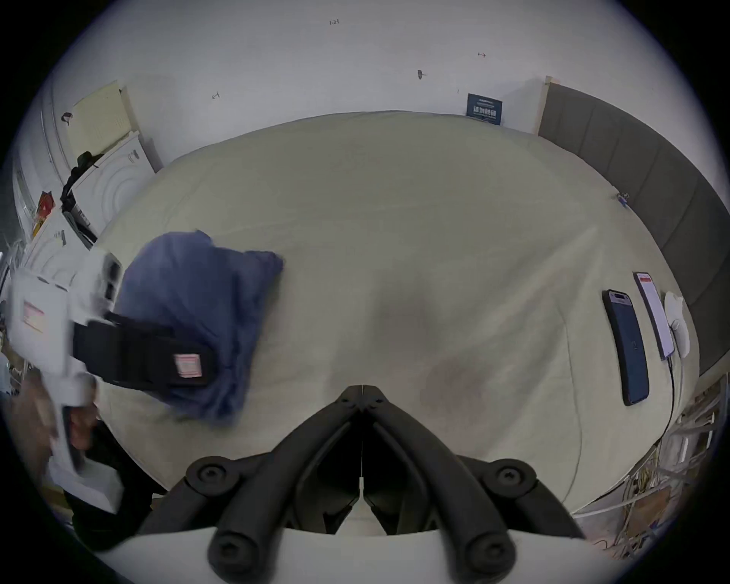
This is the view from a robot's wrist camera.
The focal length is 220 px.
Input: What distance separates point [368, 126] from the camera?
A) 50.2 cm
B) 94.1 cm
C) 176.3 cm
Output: A
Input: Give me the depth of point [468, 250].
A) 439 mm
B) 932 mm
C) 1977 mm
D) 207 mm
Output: D
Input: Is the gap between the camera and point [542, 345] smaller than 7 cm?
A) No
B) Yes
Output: A
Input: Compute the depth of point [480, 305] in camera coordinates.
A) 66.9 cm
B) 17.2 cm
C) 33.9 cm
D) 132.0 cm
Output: B
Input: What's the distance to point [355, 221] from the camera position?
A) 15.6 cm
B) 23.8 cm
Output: B
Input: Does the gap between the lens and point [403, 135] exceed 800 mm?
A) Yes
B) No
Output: B
